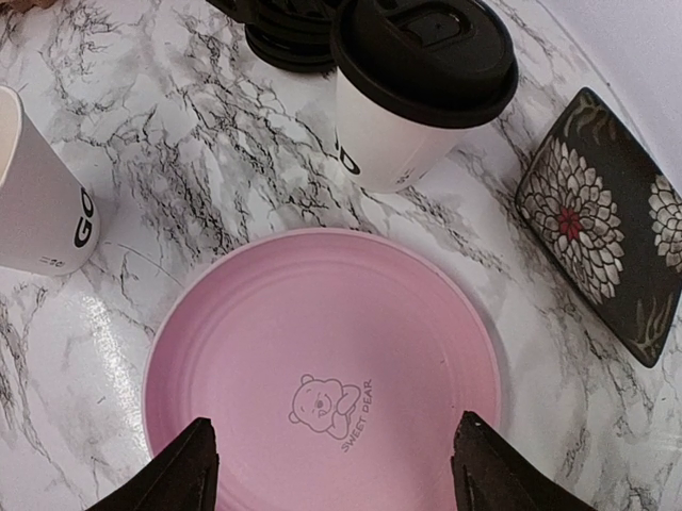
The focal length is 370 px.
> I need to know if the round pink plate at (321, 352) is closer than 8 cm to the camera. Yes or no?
no
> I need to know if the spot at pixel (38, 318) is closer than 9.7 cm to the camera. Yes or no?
no
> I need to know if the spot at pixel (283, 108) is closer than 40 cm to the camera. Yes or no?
yes
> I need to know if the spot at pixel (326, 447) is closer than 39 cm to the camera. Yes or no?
yes
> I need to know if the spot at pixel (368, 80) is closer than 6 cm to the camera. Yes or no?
no
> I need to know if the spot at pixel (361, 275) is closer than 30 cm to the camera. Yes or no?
yes
